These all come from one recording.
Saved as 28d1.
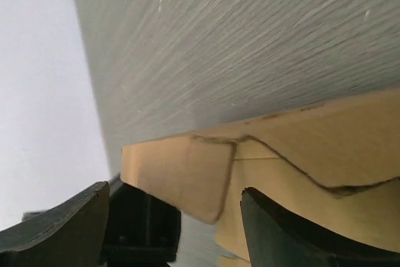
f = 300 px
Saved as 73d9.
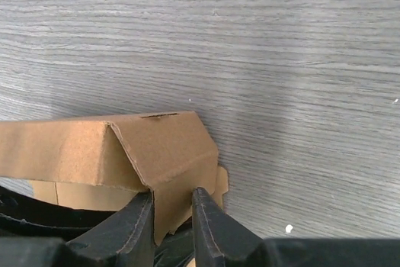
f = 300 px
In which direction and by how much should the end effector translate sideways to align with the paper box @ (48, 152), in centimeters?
Left: 5.0 centimeters
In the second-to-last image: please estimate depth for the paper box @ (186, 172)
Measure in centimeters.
Approximately 13.3 centimeters
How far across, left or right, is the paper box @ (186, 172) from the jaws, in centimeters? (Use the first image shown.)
Right: 0.6 centimeters
